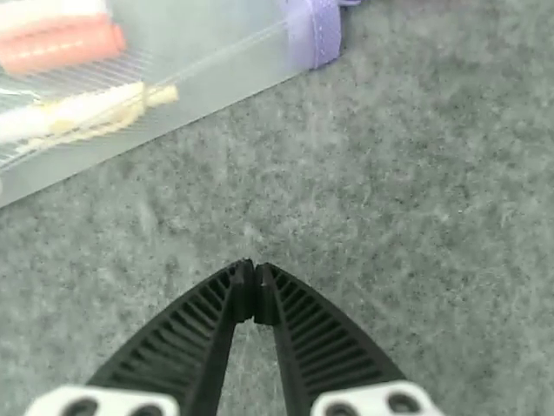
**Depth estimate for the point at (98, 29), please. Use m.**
About 0.145 m

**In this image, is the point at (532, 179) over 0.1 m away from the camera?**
Yes

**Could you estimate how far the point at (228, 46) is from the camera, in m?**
About 0.149 m

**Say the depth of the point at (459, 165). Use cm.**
About 14.7 cm

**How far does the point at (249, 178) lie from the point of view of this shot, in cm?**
About 14.7 cm

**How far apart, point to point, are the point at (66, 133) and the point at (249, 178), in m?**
About 0.070 m

